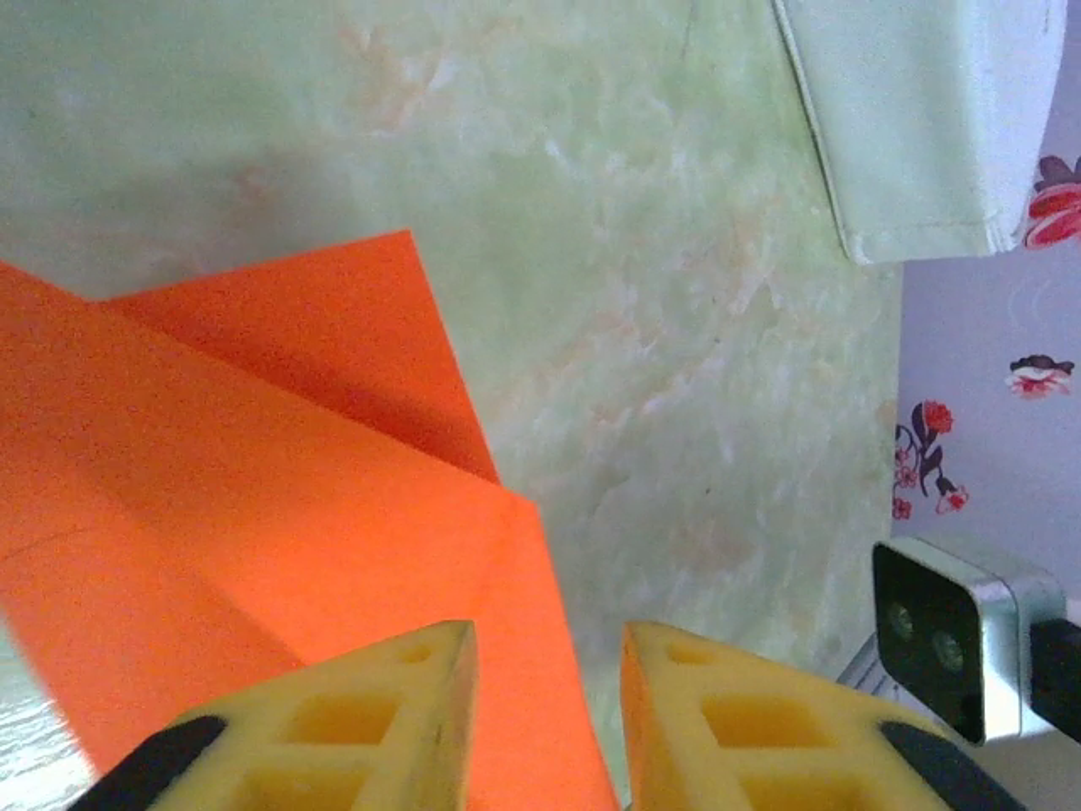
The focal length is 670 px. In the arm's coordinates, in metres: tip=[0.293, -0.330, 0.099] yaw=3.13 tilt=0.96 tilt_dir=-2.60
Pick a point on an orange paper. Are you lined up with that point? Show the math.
Orange paper: at (255, 490)
Spot straight below the gripper: (306, 532)
Gap right in the picture ≈ -0.008 m
Gap up in the picture ≈ 0.010 m
Picture right, in the arm's axes = (cos(yaw), sin(yaw)) = (cos(3.13), sin(3.13)) = (-1.000, 0.012)
Picture up, in the arm's axes = (-sin(yaw), cos(yaw)) = (-0.012, -1.000)
Move = gap right × picture right + gap up × picture up = -0.008 × (-1.000, 0.012) + 0.010 × (-0.012, -1.000) = (0.008, -0.010) m
Goal = tip + move = (0.293, -0.330) + (0.008, -0.010) = (0.301, -0.340) m
Length of the move = √(0.008² + (-0.010)²) = 0.013 m
Lined up (within 0.02 m)? 0.013 < 0.02, so yes
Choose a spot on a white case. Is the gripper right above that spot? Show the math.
White case: at (896, 119)
Spot straight below the gripper: (306, 532)
Gap right in the picture ≈ 0.325 m
Gap up in the picture ≈ 0.167 m
Picture right, in the arm's axes = (cos(yaw), sin(yaw)) = (cos(3.13), sin(3.13)) = (-1.000, 0.012)
Picture up, in the arm's axes = (-sin(yaw), cos(yaw)) = (-0.012, -1.000)
Move = gap right × picture right + gap up × picture up = 0.325 × (-1.000, 0.012) + 0.167 × (-0.012, -1.000) = (-0.327, -0.163) m
Goal = tip + move = (0.293, -0.330) + (-0.327, -0.163) = (-0.034, -0.493) m
Length of the move = √((-0.327)² + (-0.163)²) = 0.365 m
Lined up (within 0.02 m)? 0.365 ≥ 0.02, so no
